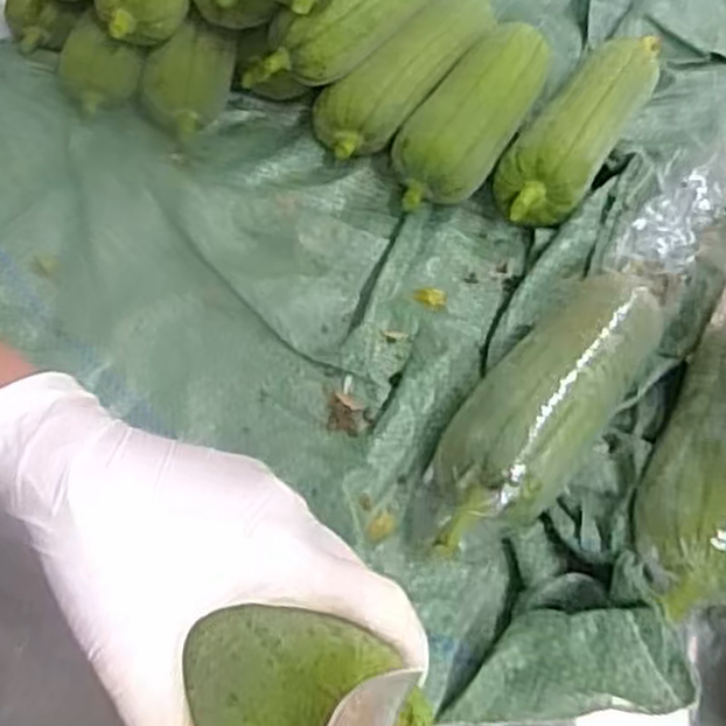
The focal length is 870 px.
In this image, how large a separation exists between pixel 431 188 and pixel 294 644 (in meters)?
0.386

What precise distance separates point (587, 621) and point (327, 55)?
0.370 m

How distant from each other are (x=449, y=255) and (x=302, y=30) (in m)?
0.181

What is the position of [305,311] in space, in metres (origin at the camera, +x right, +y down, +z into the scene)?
(-0.039, -0.035, 0.562)

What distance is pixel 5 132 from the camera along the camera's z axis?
585 millimetres

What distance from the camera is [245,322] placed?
0.553 m

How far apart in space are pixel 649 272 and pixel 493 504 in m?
0.193

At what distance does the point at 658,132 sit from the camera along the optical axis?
71.4 cm

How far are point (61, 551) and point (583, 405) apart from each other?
0.307m

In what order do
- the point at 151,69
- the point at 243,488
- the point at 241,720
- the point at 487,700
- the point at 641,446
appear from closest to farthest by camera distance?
1. the point at 241,720
2. the point at 243,488
3. the point at 487,700
4. the point at 641,446
5. the point at 151,69

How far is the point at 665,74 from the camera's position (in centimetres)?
69.7

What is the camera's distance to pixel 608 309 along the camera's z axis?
52.5 centimetres

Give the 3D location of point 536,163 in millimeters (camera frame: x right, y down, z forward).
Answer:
(113, -134, 587)

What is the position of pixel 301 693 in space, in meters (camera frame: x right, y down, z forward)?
(-0.018, 0.090, 0.254)

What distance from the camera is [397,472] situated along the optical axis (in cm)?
50.9

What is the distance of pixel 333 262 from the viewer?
584mm

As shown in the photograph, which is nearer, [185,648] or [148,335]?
[185,648]

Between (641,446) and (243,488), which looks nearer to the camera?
(243,488)

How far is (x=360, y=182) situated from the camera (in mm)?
628

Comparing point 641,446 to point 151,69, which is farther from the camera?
point 151,69

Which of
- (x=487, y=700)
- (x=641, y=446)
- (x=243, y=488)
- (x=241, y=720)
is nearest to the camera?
(x=241, y=720)

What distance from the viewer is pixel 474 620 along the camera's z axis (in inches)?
19.17

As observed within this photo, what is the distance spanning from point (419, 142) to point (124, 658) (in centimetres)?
40.5
